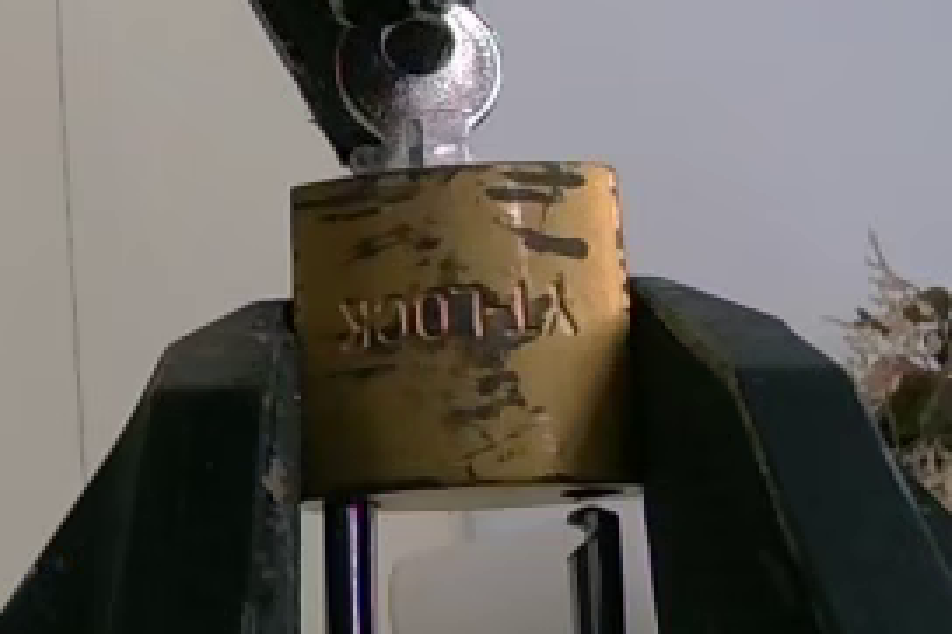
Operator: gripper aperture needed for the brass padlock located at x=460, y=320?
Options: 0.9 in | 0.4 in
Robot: 0.9 in
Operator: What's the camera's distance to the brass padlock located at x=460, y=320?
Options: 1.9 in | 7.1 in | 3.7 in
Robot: 3.7 in
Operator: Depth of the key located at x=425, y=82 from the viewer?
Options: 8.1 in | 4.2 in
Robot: 4.2 in
